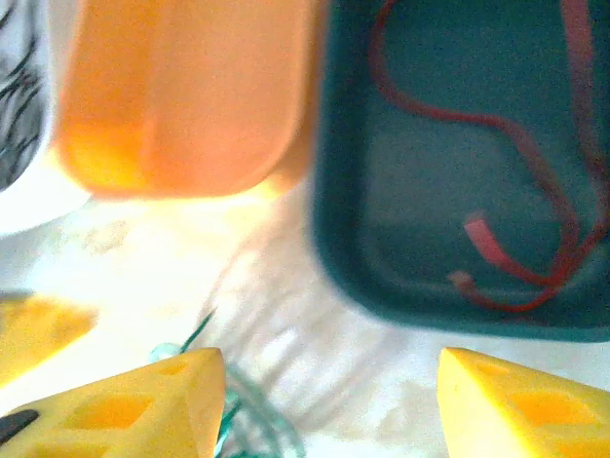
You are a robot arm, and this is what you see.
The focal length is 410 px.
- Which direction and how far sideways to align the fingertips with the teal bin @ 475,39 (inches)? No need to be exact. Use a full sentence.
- Compared with the fingertips, the teal bin @ 475,39 sits off to the side by 4 in right.
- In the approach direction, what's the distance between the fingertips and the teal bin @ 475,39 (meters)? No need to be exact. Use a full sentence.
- The approach depth from the fingertips to the teal bin @ 475,39 is about 0.21 m.
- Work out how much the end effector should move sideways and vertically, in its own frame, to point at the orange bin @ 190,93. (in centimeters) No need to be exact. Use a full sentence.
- The alignment correction needed for the orange bin @ 190,93 in the tool frame is 11 cm left and 2 cm up.
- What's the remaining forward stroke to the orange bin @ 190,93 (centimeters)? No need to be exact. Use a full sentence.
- In the pointing direction, the distance still to close between the jaws and the orange bin @ 190,93 is 25 cm.
